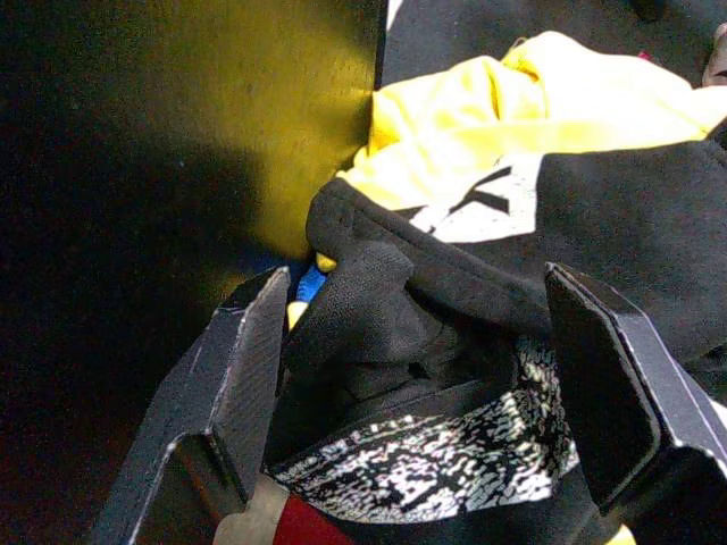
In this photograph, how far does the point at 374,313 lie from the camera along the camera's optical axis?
0.124 metres

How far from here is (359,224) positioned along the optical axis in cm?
16.7

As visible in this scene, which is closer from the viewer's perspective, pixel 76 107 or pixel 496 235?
pixel 76 107

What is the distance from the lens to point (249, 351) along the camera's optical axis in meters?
0.082

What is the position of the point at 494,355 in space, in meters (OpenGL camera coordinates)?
(0.038, -0.025, -0.138)

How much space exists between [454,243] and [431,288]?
42mm

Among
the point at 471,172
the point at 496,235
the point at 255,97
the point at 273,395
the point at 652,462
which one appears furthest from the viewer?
the point at 471,172

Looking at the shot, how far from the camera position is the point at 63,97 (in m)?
0.074

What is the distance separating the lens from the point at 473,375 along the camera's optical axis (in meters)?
0.140

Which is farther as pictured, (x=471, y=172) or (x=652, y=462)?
(x=471, y=172)

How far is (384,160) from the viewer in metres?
0.242

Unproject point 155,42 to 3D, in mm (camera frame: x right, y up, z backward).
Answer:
(-41, 44, -89)

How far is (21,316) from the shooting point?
7.9 cm

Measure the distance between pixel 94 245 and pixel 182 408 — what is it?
42 mm

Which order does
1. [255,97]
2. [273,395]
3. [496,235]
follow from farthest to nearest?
1. [496,235]
2. [255,97]
3. [273,395]

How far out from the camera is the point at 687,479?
0.065m

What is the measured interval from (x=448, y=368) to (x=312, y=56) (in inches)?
4.66

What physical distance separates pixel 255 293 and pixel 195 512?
0.133 feet

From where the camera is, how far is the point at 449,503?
0.129 metres

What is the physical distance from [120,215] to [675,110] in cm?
23.3

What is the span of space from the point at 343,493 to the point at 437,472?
0.095 feet

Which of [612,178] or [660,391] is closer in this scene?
[660,391]

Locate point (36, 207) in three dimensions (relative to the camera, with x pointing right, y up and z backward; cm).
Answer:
(-5.4, 1.1, -7.6)
